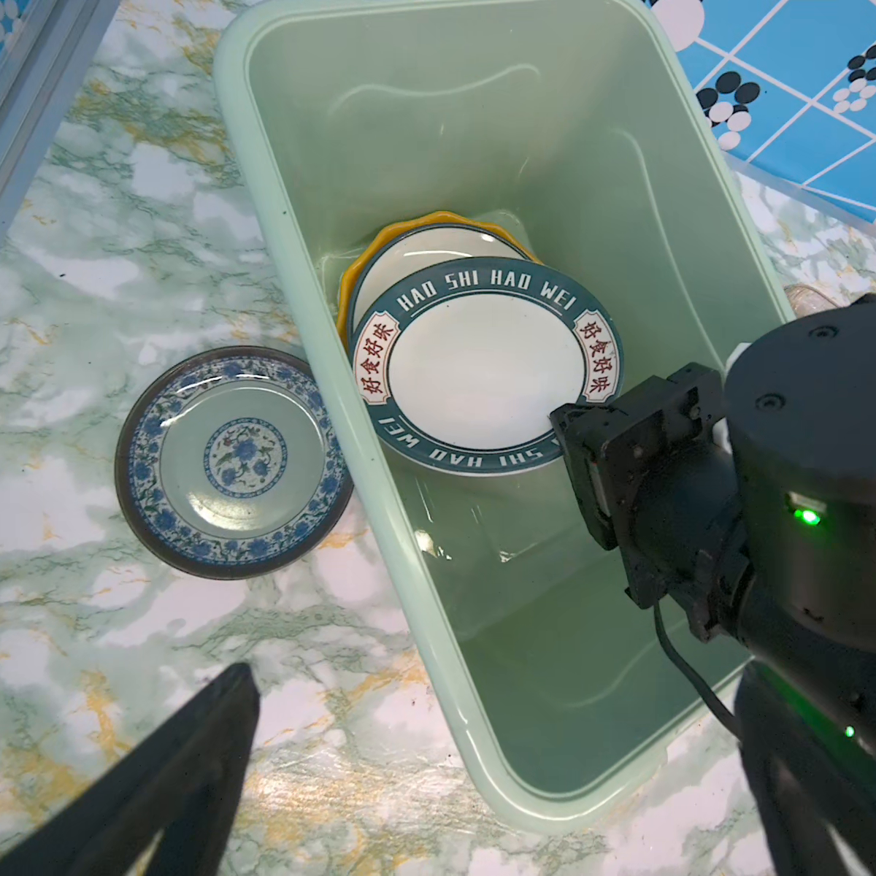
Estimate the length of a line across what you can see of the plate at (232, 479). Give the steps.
True size ~ 15.1 cm
Edge pixels: (186, 361), (267, 572)
Size in the image = sqrt((267 - 186)**2 + (572 - 361)**2) = 226 px
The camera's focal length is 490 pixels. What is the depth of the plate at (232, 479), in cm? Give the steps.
Distance = focal length * true size / size in the image = 490 * 15.1 / 226 = 32.7 cm
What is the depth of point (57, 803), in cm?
29.3
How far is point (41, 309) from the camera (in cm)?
33.7
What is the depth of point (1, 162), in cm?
35.8
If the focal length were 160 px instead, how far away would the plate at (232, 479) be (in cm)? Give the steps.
Distance = focal length * true size / size in the image = 160 * 15.1 / 226 = 10.7 cm
